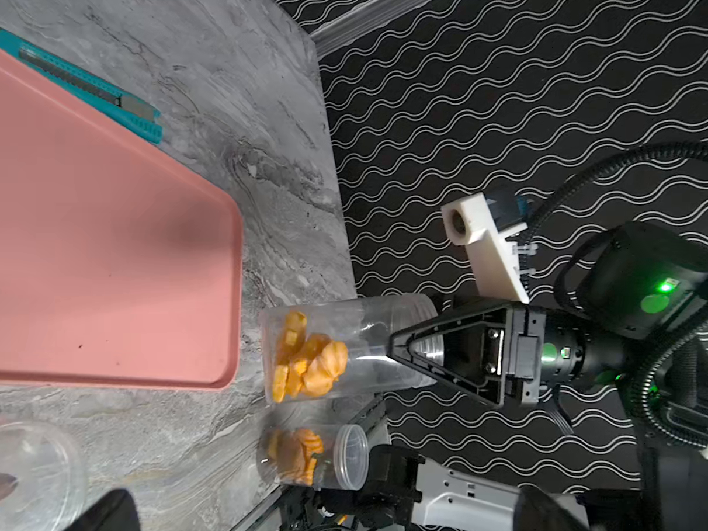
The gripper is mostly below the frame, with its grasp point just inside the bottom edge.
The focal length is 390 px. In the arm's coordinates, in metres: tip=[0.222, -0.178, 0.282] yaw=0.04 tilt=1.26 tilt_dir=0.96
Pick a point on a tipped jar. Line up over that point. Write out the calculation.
Tipped jar: at (357, 347)
Going straight down, the gripper lands at: (10, 494)
Gap right in the image ≈ 0.155 m
Gap up in the image ≈ 0.082 m
Image right, in the arm's axes = (cos(yaw), sin(yaw)) = (cos(0.04), sin(0.04)) = (0.999, 0.040)
Image up, in the arm's axes = (-sin(yaw), cos(yaw)) = (-0.040, 0.999)
Move = gap right × image right + gap up × image up = 0.155 × (0.999, 0.040) + 0.082 × (-0.040, 0.999) = (0.152, 0.088) m
Target = tip + move = (0.222, -0.178) + (0.152, 0.088) = (0.374, -0.090) m
Distance to move = √(0.152² + 0.088²) = 0.176 m
Lined up to begin with (within 0.02 m)? 0.176 ≥ 0.02, so no
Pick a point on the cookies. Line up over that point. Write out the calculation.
Cookies: at (308, 362)
Going straight down, the gripper lands at: (10, 494)
Gap right in the image ≈ 0.127 m
Gap up in the image ≈ 0.069 m
Image right, in the arm's axes = (cos(yaw), sin(yaw)) = (cos(0.04), sin(0.04)) = (0.999, 0.040)
Image up, in the arm's axes = (-sin(yaw), cos(yaw)) = (-0.040, 0.999)
Move = gap right × image right + gap up × image up = 0.127 × (0.999, 0.040) + 0.069 × (-0.040, 0.999) = (0.124, 0.074) m
Target = tip + move = (0.222, -0.178) + (0.124, 0.074) = (0.346, -0.104) m
Distance to move = √(0.124² + 0.074²) = 0.144 m
Lined up to begin with (within 0.02 m)? 0.144 ≥ 0.02, so no
